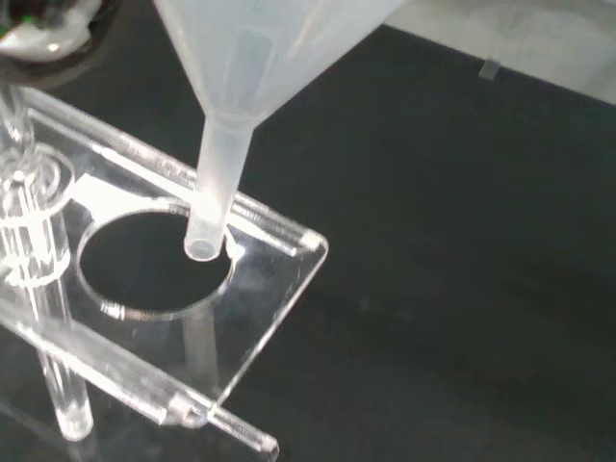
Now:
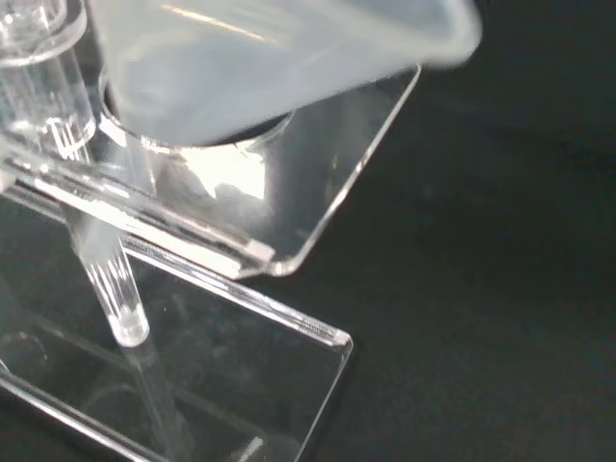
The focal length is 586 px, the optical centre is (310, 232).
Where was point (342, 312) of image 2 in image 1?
[273, 418]
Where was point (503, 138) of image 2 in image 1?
[435, 263]
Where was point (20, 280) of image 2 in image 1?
out of view
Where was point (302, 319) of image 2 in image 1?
[235, 423]
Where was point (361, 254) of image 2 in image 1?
[297, 363]
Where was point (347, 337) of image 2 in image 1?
[274, 443]
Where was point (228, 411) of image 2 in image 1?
out of view
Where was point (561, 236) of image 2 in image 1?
[476, 360]
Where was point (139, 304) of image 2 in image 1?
[86, 400]
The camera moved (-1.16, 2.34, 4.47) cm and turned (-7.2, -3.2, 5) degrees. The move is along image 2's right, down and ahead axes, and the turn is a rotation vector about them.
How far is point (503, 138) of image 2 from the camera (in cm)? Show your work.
Match in image 1: (435, 263)
Lens distortion: small
Corrected for the turn = (435, 263) rotated by (7.2, 3.2, -5) degrees = (469, 177)
Disparity in y = 177 − 138 = 39 px
Pixels from centre = 177 − 232 = -55 px
Depth = (focal length × move down − pixels from centre × move ahead) ÷ disparity = (586 × 2.34 − (-55) × 4.47) ÷ 39 = (1371.24 − (-245.85)) ÷ 39 = 1617.09 ÷ 39 = 41.5 cm
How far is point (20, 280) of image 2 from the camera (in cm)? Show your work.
Match in image 1: out of view, so can't triangulate
Depth by eye ≈ 31.4 cm
